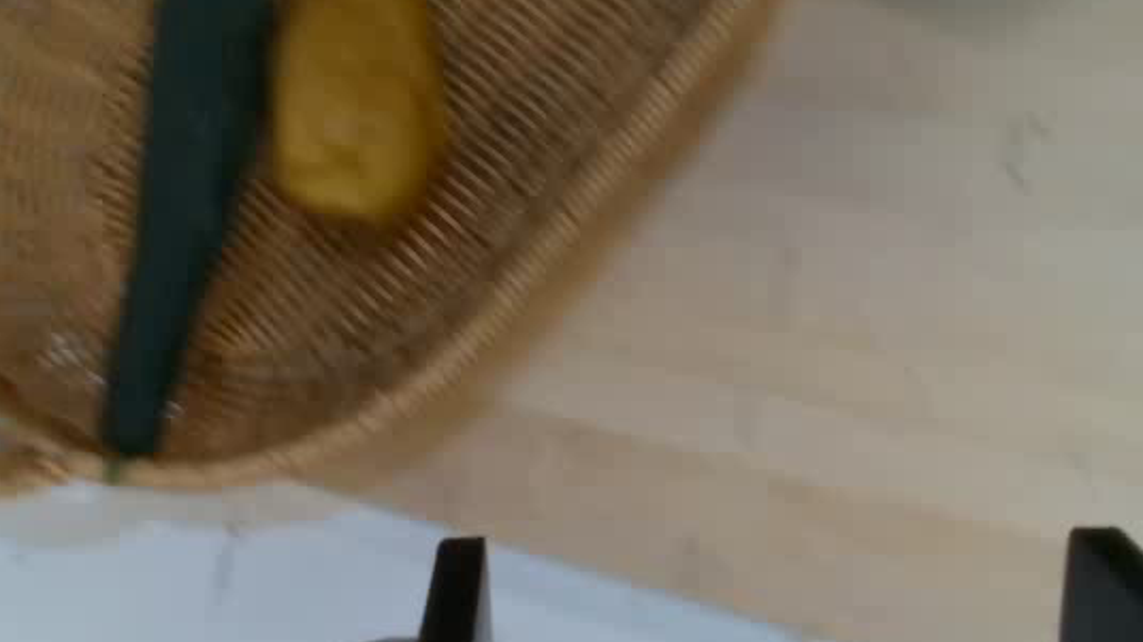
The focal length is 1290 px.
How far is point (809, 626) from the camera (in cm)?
39.9
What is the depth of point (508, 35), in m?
0.455
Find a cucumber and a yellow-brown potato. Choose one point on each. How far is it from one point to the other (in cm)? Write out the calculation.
Cucumber: at (210, 84), depth ≈ 38.8 cm
Yellow-brown potato: at (361, 114), depth ≈ 39.8 cm
Offset in the image plane ≈ 4.4 cm
Depth offset = 39.8 − 38.8 = 1.0 cm
Distance = √(offset in the image plane² + depth offset²) = √(4.4² + 1.0²) = 4.5 cm
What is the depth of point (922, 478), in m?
0.398
